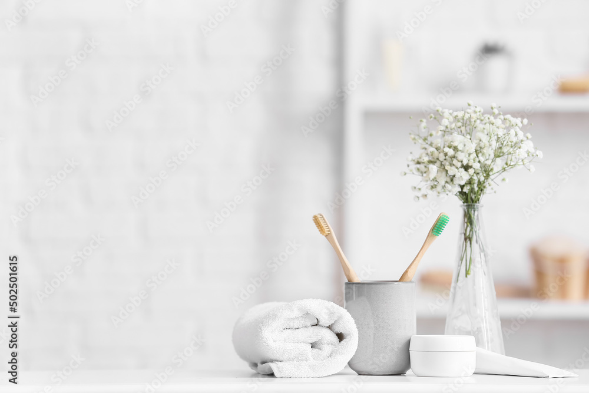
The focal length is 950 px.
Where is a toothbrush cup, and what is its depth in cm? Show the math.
Location: (381, 324)
Edges: (380, 281), (383, 374)
Span in pixels = sqrt((383 - 380)**2 + (374 - 281)**2) = 93 px
Actual span ~ 10.8 cm
Distance = focal length * actual span / span in pixels = 950 * 10.8 / 93 = 110.3 cm
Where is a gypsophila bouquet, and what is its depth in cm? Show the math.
Location: (468, 152)
Edges: (401, 174), (530, 136)
Span in pixels = sqrt((530 - 401)**2 + (174 - 136)**2) = 134 px
Actual span ~ 16.6 cm
Distance = focal length * actual span / span in pixels = 950 * 16.6 / 134 = 117.7 cm
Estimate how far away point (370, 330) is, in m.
1.104
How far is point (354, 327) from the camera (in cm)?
108.0
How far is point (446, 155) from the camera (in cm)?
116.8
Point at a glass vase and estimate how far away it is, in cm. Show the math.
Location: (473, 287)
Edges: (467, 204), (480, 347)
Span in pixels = sqrt((480 - 467)**2 + (347 - 204)**2) = 144 px
Actual span ~ 17.4 cm
Distance = focal length * actual span / span in pixels = 950 * 17.4 / 144 = 114.8 cm
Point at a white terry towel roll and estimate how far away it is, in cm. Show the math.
Location: (295, 337)
Edges: (233, 339), (357, 337)
Span in pixels = sqrt((357 - 233)**2 + (339 - 337)**2) = 124 px
Actual span ~ 14.0 cm
Distance = focal length * actual span / span in pixels = 950 * 14.0 / 124 = 107.3 cm
